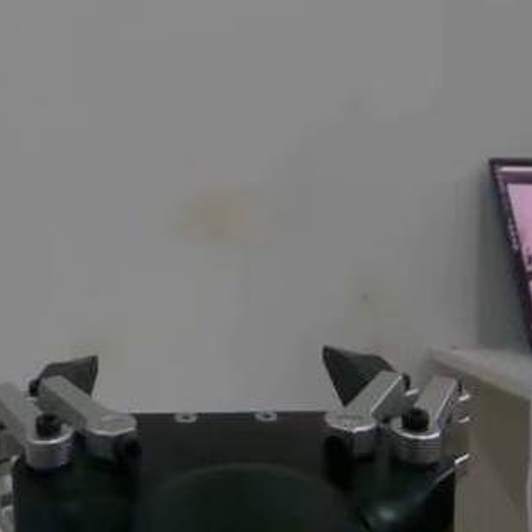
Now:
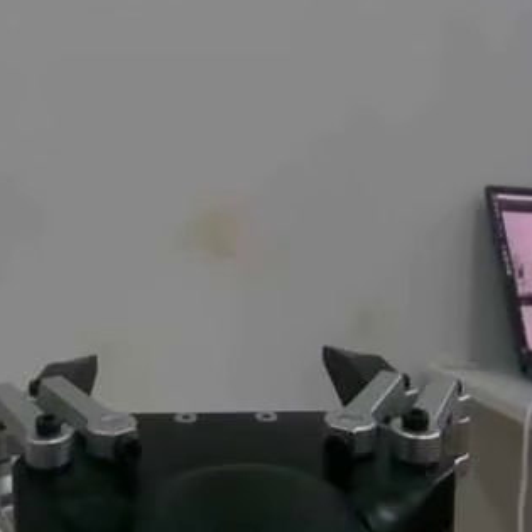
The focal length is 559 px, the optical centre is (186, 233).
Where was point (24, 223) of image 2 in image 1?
[15, 216]
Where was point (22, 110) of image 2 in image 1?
[9, 101]
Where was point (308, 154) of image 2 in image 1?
[302, 133]
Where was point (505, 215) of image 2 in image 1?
[511, 188]
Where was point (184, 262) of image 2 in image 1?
[179, 249]
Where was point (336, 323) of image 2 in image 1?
[338, 305]
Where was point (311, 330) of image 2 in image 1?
[312, 313]
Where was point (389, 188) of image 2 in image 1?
[387, 165]
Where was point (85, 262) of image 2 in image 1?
[78, 252]
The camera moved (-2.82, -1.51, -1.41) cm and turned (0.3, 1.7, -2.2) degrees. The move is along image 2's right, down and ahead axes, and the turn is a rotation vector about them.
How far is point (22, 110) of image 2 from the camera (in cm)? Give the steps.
Same point in image 1: (9, 101)
Lens distortion: small
Without the rotation = (9, 101) rotated by (-0.3, -1.7, 2.2) degrees = (-4, 96)
Shift in x = -4 - 22 = -26 px
Pixels from centre = -4 - 186 = -190 px
Depth = (focal length * move right - pixels from centre * move ahead) / shift = (559 * (-2.82) - (-190) * (-1.41)) / (-26) = (-1576.38 - 267.9) / (-26) = -1844.28 / (-26) = 70.9 cm
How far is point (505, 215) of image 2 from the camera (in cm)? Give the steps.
Same point in image 1: (511, 188)
Lens distortion: small
Without the rotation = (511, 188) rotated by (-0.3, -1.7, 2.2) degrees = (490, 204)
Shift in x = 490 - 505 = -15 px
Pixels from centre = 490 - 186 = 304 px
Depth = (focal length * move right - pixels from centre * move ahead) / shift = (559 * (-2.82) - 304 * (-1.41)) / (-15) = (-1576.38 - (-428.64)) / (-15) = -1147.74 / (-15) = 76.5 cm
